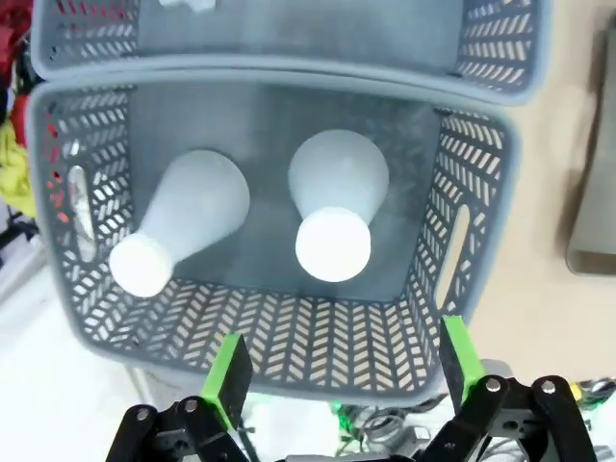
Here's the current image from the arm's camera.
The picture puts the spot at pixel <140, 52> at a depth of 25.6 centimetres.
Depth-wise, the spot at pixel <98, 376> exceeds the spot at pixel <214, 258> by 70.7 centimetres.
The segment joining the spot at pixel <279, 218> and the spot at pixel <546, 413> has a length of 27.3 centimetres.
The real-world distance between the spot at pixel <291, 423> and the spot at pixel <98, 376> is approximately 91.1 centimetres.
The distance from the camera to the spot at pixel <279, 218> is 32.0 centimetres.
